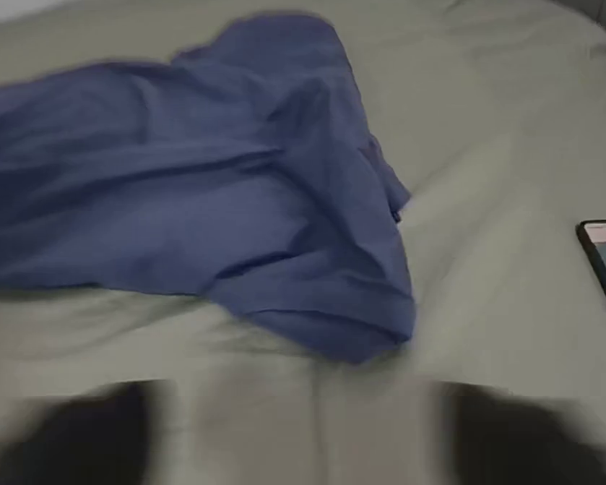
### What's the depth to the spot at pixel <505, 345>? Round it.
21 cm

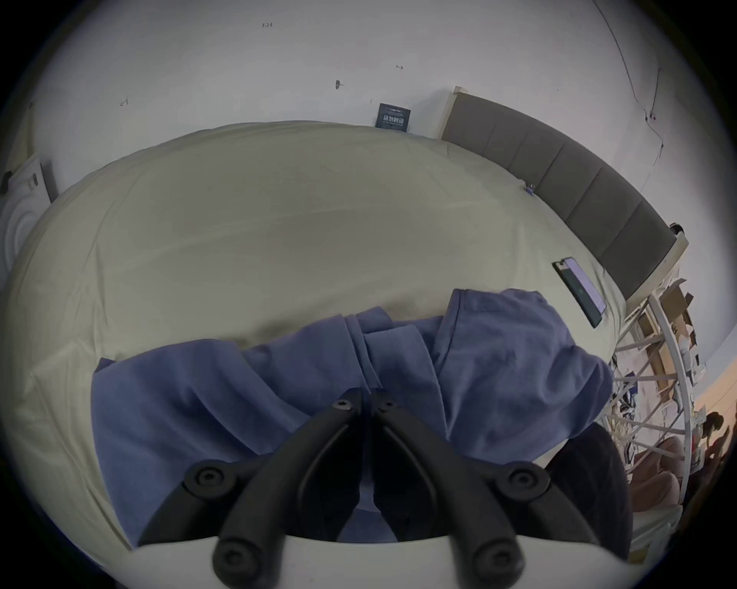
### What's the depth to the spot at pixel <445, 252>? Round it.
26 cm

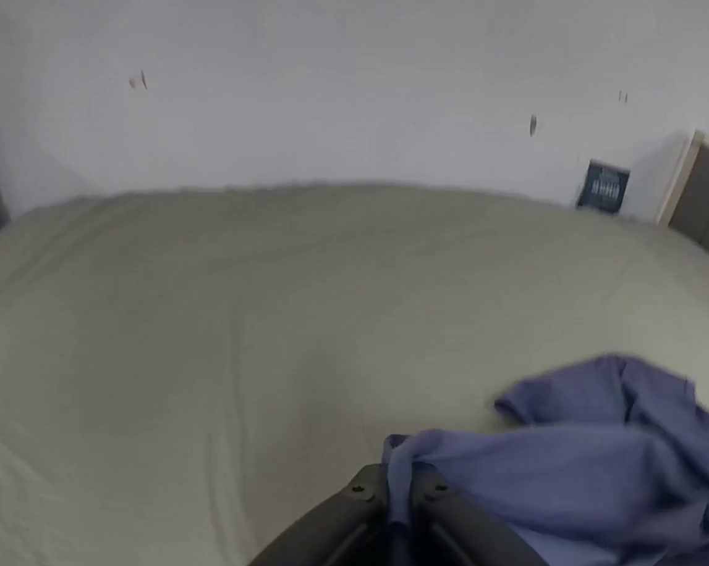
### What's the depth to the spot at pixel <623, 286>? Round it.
51 cm

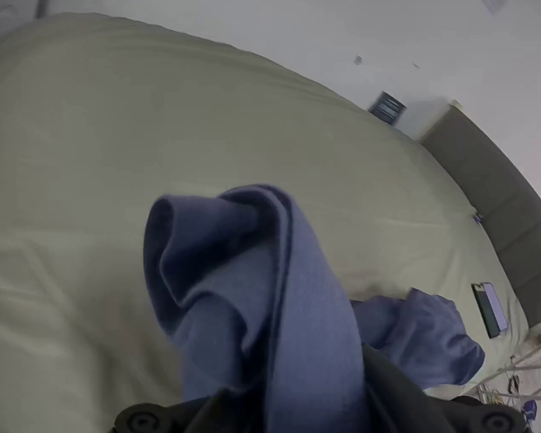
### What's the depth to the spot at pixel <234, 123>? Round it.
44 cm

